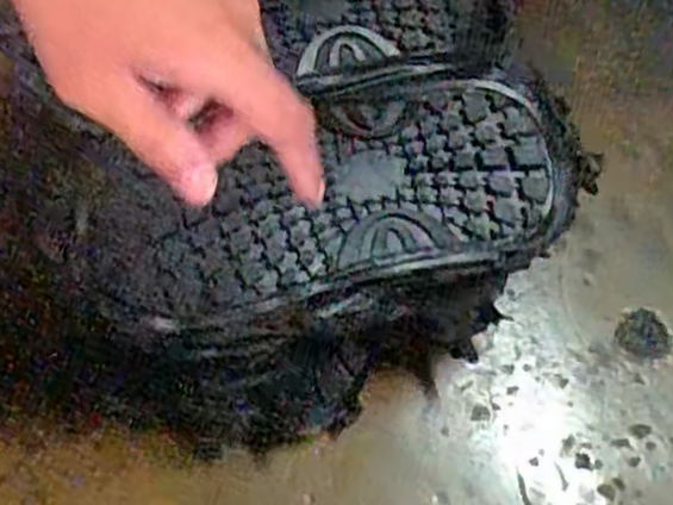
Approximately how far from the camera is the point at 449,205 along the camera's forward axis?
1.723 feet

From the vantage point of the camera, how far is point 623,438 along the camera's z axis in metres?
0.63

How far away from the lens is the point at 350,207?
51.0 centimetres

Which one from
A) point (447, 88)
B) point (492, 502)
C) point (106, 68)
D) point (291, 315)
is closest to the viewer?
point (106, 68)

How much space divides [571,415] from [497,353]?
69 millimetres

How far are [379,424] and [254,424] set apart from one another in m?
0.09

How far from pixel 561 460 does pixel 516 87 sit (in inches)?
10.53

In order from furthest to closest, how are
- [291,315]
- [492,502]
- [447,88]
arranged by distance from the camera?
[492,502] → [447,88] → [291,315]

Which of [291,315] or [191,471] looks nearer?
[291,315]

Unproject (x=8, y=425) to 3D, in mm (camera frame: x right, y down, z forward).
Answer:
(-231, 122, 607)

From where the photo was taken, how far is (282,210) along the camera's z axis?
0.51 meters

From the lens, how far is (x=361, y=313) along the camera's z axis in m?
0.54

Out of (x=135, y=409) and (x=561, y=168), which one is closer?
(x=561, y=168)

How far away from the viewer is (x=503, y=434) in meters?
0.63

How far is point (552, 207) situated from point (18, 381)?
1.269 ft

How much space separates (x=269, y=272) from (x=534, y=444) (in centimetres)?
25.8

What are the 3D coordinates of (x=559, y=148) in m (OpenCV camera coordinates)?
(0.140, -0.066, 0.546)

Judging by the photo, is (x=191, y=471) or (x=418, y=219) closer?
(x=418, y=219)

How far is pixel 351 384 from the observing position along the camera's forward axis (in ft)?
1.97

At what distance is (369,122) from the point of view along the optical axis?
544 mm

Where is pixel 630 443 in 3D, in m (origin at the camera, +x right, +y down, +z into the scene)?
(0.213, 0.138, 0.629)

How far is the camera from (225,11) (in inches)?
11.91

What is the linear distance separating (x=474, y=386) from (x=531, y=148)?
0.641ft
